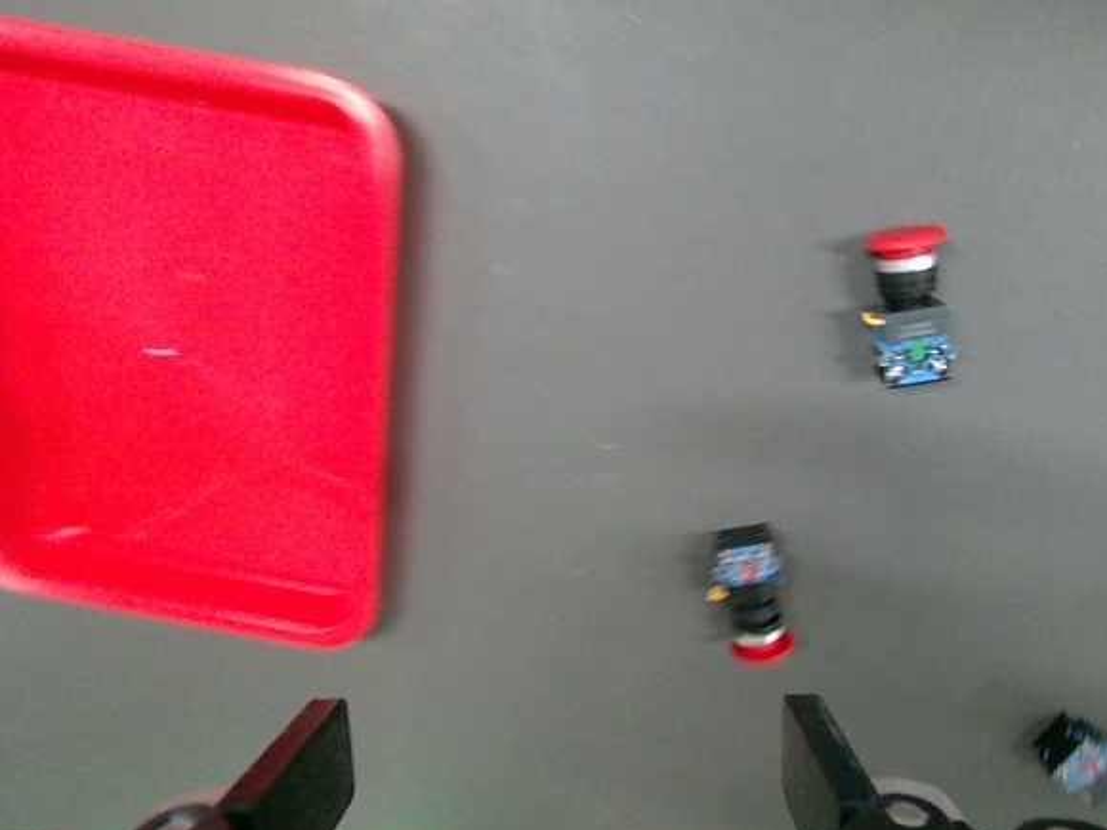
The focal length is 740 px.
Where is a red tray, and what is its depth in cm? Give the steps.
Location: (193, 344)
Endpoints: (175, 620), (204, 54)
Size in pixels = sqrt((204 - 175)**2 + (620 - 54)**2) = 567 px
True size ~ 33.8 cm
Depth = focal length * true size / size in pixels = 740 * 33.8 / 567 = 44.1 cm
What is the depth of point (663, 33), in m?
0.366
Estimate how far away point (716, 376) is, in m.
0.420
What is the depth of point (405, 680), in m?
0.508
